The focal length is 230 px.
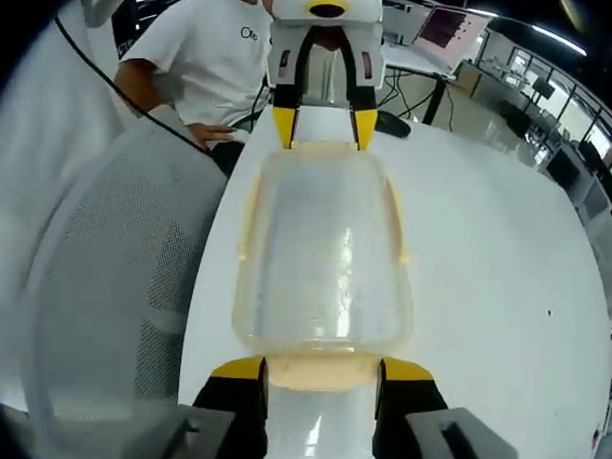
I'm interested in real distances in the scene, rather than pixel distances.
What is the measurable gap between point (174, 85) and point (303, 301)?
2.594 ft

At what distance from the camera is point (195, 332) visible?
218 millimetres

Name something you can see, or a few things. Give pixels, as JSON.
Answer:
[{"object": "seated person", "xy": [204, 48]}, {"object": "office chair", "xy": [112, 262]}]

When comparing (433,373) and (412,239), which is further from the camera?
(412,239)

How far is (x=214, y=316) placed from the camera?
0.752ft

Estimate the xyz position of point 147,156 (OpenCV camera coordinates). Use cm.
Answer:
(-20.1, -9.6, 22.6)

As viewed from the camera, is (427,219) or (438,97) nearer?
(427,219)

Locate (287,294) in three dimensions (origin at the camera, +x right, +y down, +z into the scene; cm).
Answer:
(-1.5, 5.3, 18.1)

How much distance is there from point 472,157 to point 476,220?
229 millimetres

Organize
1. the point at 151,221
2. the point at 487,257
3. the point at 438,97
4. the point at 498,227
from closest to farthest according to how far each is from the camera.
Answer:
1. the point at 151,221
2. the point at 487,257
3. the point at 498,227
4. the point at 438,97

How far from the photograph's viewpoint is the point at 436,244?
289 mm

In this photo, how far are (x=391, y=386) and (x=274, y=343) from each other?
0.367 ft

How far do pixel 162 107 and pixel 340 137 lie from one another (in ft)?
1.064

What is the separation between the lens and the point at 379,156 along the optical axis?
391 mm

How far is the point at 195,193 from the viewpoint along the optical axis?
0.302m

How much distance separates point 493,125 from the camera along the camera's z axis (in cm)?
226.9

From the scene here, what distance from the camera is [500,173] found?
414 mm

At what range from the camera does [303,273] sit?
0.191m
